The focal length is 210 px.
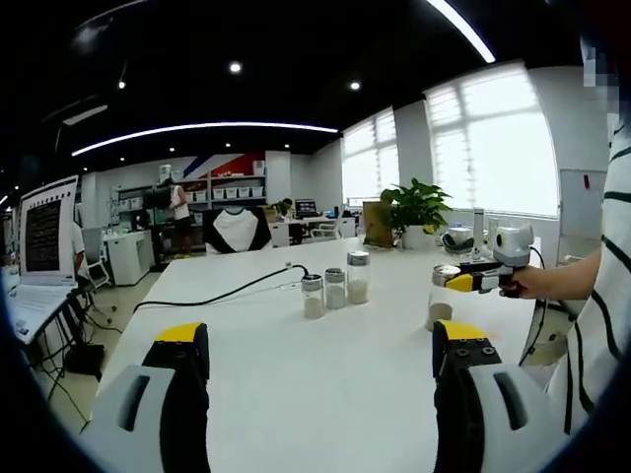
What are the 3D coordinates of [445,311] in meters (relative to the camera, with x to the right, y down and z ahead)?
(0.224, 0.142, 0.311)

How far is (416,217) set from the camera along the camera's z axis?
96.7cm

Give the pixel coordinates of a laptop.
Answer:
(44, 236)

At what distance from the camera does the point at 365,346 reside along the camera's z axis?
1.029 ft

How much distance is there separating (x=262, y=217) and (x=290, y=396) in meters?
1.288

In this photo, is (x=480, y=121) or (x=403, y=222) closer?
(x=403, y=222)

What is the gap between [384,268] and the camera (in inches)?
29.08

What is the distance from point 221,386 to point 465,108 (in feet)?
9.907

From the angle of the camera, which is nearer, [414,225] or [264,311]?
[264,311]

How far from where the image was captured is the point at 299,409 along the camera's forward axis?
0.185m

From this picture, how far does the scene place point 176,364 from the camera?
0.197ft

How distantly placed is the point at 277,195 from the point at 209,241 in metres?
4.180

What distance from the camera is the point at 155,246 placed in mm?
3024

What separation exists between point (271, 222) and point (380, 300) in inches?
107.20

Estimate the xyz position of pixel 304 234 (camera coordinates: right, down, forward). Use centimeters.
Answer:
(-29.7, 0.0, 342.8)

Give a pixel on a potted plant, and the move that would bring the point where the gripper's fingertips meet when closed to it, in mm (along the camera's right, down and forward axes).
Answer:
(414, 209), offset (464, -173, 836)

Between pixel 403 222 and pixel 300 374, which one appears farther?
pixel 403 222

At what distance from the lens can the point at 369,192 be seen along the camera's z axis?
3.744m

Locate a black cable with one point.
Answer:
(219, 298)

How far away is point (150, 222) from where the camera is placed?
111.67 inches
